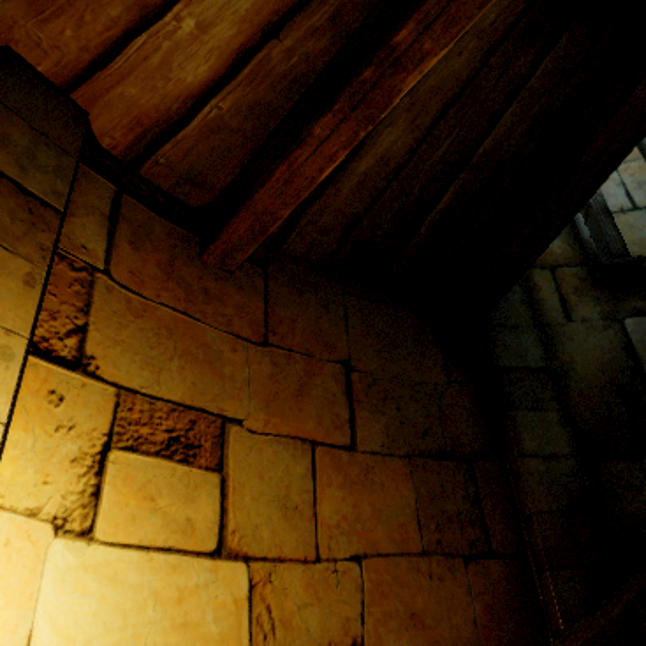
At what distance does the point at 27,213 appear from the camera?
260cm

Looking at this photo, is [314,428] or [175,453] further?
[314,428]

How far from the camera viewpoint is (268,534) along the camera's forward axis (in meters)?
2.92

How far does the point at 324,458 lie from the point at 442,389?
1177mm

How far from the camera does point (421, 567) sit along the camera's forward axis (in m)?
3.24

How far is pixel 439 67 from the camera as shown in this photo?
10.1ft

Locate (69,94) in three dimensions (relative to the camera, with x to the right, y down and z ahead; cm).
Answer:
(-133, -120, 312)

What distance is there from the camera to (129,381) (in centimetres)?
282

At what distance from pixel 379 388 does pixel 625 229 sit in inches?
123

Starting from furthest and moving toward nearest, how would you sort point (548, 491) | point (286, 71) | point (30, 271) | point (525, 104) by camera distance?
1. point (548, 491)
2. point (525, 104)
3. point (286, 71)
4. point (30, 271)

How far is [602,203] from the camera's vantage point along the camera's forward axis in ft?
17.8

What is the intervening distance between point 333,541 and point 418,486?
0.74 m

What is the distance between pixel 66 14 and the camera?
2804 mm

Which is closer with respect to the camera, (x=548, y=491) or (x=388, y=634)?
(x=388, y=634)

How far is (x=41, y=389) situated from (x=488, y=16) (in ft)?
9.05

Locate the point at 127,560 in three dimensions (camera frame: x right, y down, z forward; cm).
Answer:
(-83, 102, 240)

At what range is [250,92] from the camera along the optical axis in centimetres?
316

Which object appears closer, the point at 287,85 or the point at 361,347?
the point at 287,85

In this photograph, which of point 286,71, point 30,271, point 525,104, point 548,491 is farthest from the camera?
point 548,491

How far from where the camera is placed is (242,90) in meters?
3.14

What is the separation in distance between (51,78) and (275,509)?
99.9 inches

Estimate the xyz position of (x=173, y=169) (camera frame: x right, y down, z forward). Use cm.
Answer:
(-91, -92, 355)

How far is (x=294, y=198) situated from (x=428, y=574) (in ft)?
7.63
